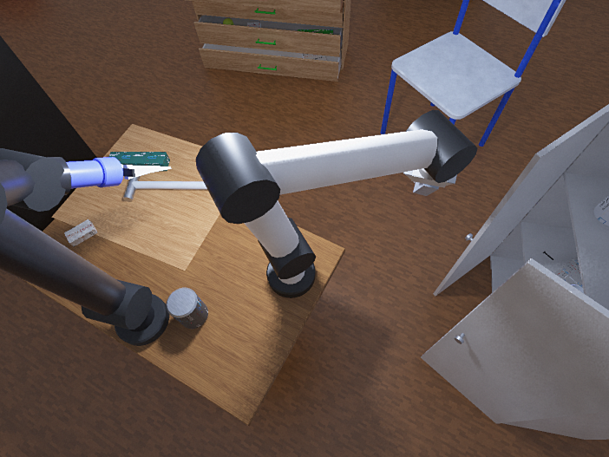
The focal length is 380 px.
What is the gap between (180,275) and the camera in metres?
1.08

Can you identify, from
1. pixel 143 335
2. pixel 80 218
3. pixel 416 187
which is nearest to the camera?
pixel 143 335

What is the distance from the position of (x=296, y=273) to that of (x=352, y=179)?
0.32 metres

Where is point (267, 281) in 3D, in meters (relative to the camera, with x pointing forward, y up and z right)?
(1.057, -0.144, -0.101)

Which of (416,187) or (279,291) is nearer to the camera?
(279,291)

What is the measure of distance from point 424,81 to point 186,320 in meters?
1.40

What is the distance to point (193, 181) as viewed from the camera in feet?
3.94

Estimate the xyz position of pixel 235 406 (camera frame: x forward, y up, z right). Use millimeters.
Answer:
(912, -414, -160)

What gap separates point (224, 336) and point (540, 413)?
0.93m

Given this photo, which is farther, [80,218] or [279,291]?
[80,218]

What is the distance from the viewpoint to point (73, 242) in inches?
44.09

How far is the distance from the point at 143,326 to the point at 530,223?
4.559ft

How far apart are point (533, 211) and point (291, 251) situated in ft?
3.40

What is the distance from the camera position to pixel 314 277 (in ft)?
3.37

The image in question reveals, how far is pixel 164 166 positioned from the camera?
1232 mm

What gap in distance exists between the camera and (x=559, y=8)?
1.38m

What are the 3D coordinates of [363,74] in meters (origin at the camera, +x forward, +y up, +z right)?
(2.381, 0.972, 0.374)

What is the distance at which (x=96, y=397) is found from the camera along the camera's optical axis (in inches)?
60.84

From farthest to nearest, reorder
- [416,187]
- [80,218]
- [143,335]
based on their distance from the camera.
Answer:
[80,218] → [416,187] → [143,335]

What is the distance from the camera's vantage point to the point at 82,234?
3.694 ft

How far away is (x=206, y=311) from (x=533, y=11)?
163.7cm

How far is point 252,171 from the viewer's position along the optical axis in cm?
56.9
